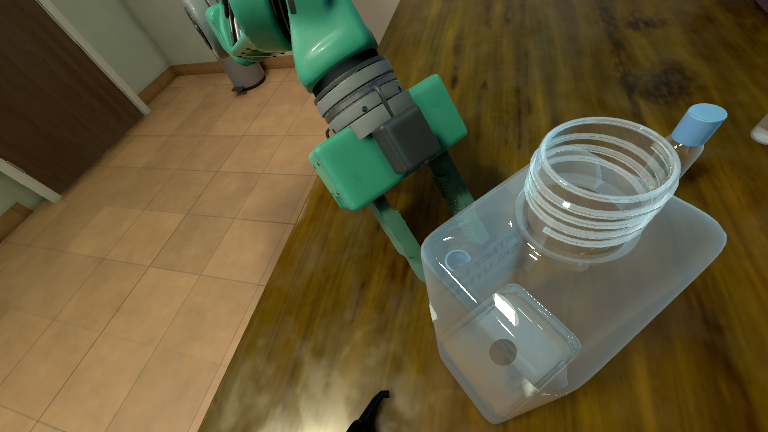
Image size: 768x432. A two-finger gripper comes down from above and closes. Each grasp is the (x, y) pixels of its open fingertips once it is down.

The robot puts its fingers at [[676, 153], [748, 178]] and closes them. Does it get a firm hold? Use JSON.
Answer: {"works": false, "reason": "finger_hits_object"}

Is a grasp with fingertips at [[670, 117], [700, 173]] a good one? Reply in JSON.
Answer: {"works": true}

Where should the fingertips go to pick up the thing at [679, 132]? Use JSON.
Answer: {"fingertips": [[653, 133], [717, 154]]}

